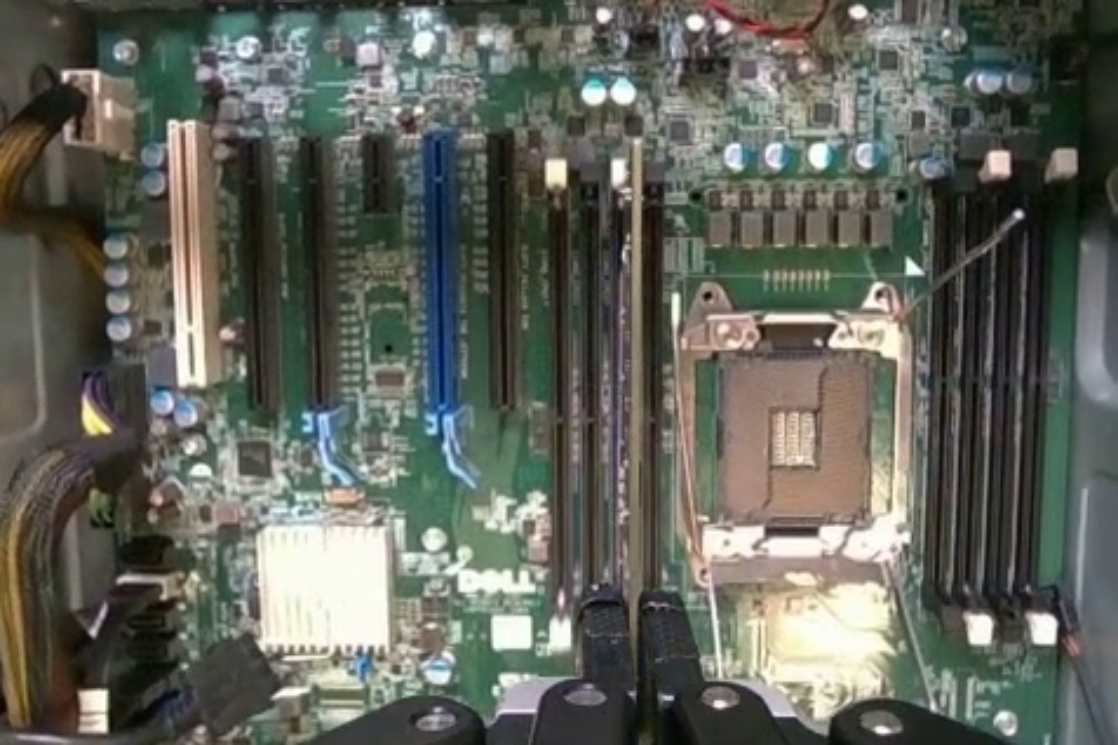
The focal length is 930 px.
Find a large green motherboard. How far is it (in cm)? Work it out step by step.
Pixel: (393, 360)
Edges: (149, 369), (1069, 331)
Apparent size = √((1069 - 149)² + (369 - 331)²) = 921 px
Physical size ≈ 30.5 cm
Depth = focal length · physical size / apparent size = 930 · 30.5 / 921 = 30.8 cm
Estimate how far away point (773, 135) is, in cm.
29.8
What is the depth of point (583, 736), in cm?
9.8
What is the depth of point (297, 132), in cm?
30.5
